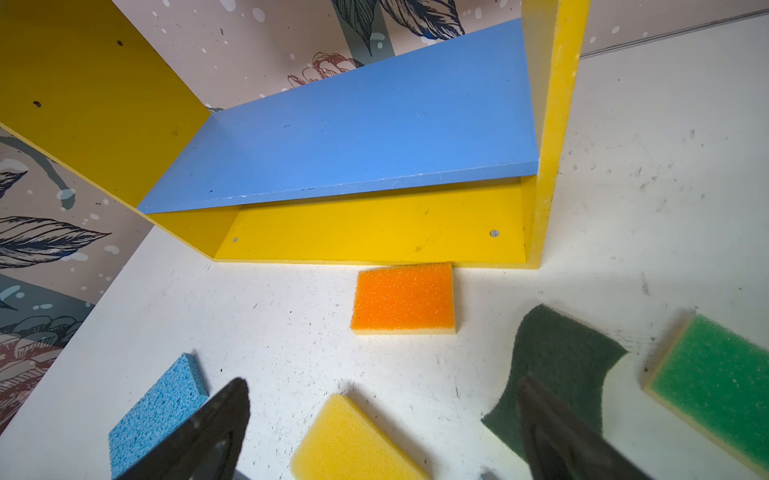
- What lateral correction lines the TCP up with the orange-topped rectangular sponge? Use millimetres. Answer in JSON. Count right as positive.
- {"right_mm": 21}
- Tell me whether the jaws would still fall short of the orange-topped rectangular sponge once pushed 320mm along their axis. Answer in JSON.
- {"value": false}
